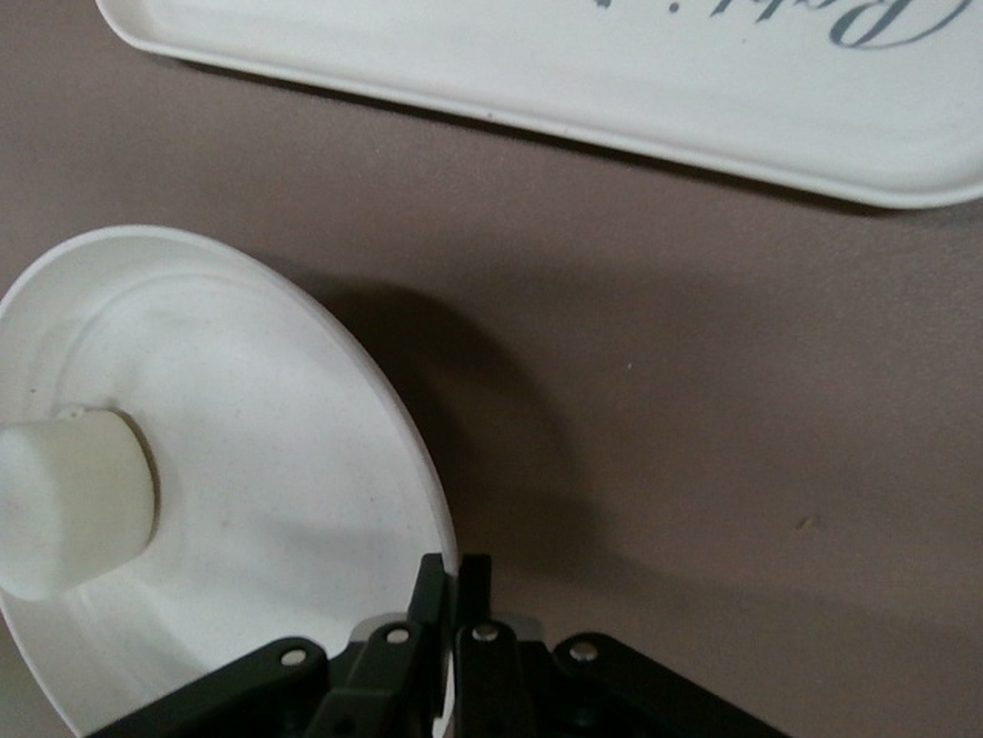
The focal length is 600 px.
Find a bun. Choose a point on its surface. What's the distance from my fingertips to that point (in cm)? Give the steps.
Where the fingertips would meet: at (456, 588), depth ≈ 16.4 cm
Bun: at (69, 509), depth ≈ 19.5 cm
Ahead = object depth - fingertip depth = 19.5 - 16.4 = 3.1 cm
Right of the fingertips ≈ -13.0 cm
Down from the fingertips ≈ -1.4 cm
Total distance = sqrt(ahead^2 + right^2 + down^2) = sqrt(3.1^2 + (-13.0)^2 + (-1.4)^2) = 13.4 cm
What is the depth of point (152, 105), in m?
0.229
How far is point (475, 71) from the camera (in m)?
0.175
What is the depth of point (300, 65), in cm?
19.7
